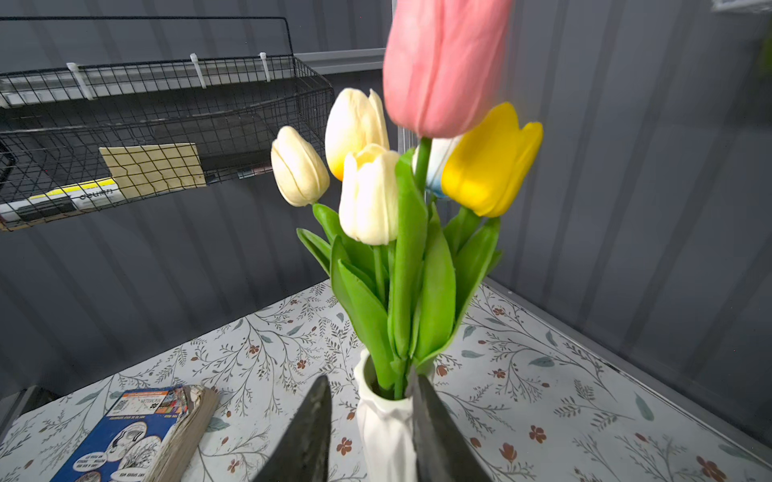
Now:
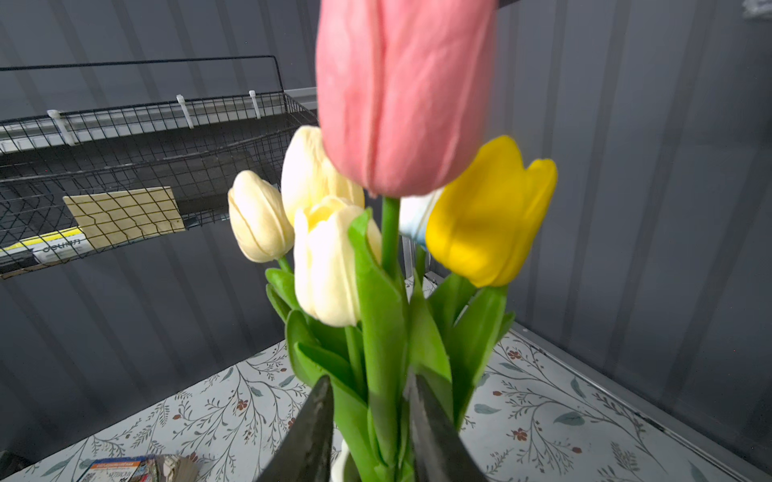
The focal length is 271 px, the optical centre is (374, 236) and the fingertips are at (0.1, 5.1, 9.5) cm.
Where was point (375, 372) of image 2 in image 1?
[402, 275]
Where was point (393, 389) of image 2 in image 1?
[411, 294]
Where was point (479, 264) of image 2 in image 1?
[481, 197]
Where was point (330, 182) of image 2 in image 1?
[367, 135]
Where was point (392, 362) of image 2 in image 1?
[415, 268]
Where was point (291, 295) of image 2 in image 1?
[333, 225]
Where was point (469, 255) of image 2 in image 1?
[475, 190]
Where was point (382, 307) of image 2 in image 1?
[414, 220]
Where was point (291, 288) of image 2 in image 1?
[334, 218]
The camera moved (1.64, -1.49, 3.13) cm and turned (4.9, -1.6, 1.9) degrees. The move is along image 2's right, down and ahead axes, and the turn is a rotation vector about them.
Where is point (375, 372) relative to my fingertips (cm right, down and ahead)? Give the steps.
Same point in image 1: (402, 275)
Lens distortion: small
Corrected for the turn = (402, 275) rotated by (-4.9, 1.6, -1.9) degrees = (412, 298)
Disparity in y = 298 - 372 = -74 px
Pixels from centre = 298 - 236 = 62 px
Depth = (focal length * move down - pixels from centre * move ahead) / disparity = (271 * (-1.49) - 62 * 3.13) / (-74) = (-403.79 - 194.06) / (-74) = -597.85 / (-74) = 8.1 cm
Right of the camera ~ 0.0 cm
Down from the camera ~ 3.8 cm
Offset = (right, down, depth) - fingertips = (0.0, 3.8, 8.1) - (0.1, 5.1, 9.5) = (-0.1, -1.3, -1.4) cm
If I closed now, would that point be between the fingertips? maybe
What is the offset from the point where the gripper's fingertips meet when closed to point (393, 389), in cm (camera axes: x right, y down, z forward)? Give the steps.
Same point in image 1: (411, 294)
Lens distortion: small
Corrected for the turn = (411, 294) rotated by (-4.9, 1.6, -1.9) degrees = (422, 318)
Disparity in y = 318 - 389 = -71 px
Pixels from centre = 318 - 236 = 82 px
Depth = (focal length * move down - pixels from centre * move ahead) / disparity = (271 * (-1.49) - 82 * 3.13) / (-71) = (-403.79 - 256.66) / (-71) = -660.45 / (-71) = 9.3 cm
Right of the camera ~ 0.7 cm
Down from the camera ~ 4.9 cm
Offset = (right, down, depth) - fingertips = (0.7, 4.9, 9.3) - (0.1, 5.1, 9.5) = (0.6, -0.2, -0.2) cm
If I closed now, would that point be between the fingertips? yes
